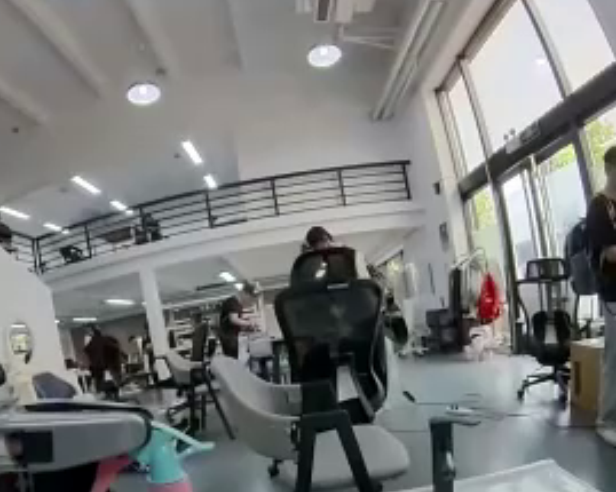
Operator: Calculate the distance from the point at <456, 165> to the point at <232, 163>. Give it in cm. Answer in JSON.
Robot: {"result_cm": 396.9}
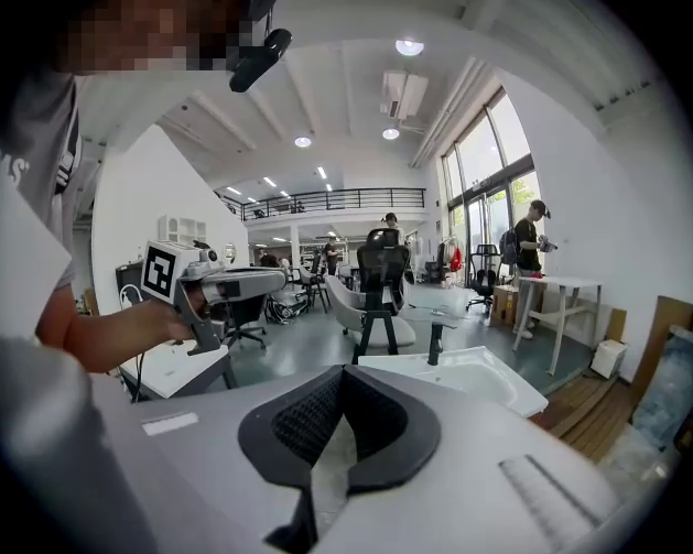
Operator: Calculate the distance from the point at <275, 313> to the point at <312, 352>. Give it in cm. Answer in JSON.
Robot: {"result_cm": 101.0}
